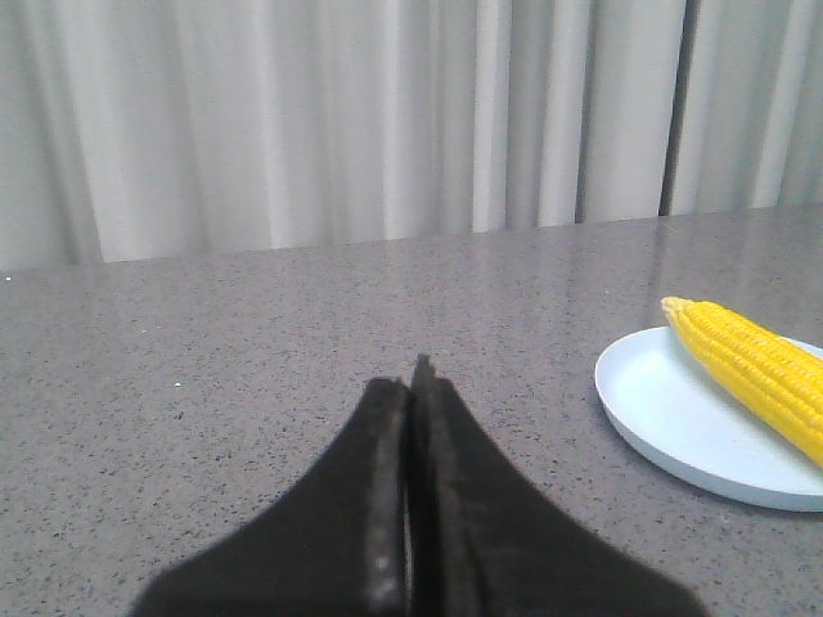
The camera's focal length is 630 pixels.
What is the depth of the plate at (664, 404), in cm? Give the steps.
Physical size ≈ 15.1 cm
Opposite edges: (609, 347), (782, 508)
Size in pixels = sqrt((782 - 609)^2 + (508 - 347)^2) = 236 px
Distance from the camera = focal length * physical size / size in pixels = 630 * 15.1 / 236 = 40.3 cm
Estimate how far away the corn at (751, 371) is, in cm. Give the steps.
Physical size ≈ 4.6 cm
Opposite edges: (733, 394), (778, 337)
Size in pixels = sqrt((778 - 733)^2 + (394 - 337)^2) = 73 px
Distance from the camera = focal length * physical size / size in pixels = 630 * 4.6 / 73 = 39.7 cm
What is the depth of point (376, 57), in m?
0.68
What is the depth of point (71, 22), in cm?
60.9
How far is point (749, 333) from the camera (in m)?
0.41
